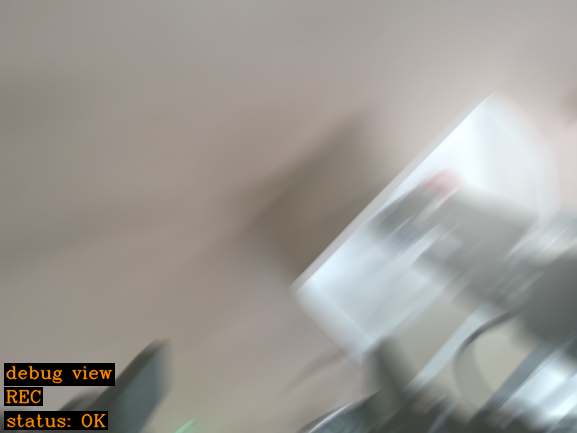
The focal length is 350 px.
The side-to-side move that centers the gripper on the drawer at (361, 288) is 8.6 cm to the right.
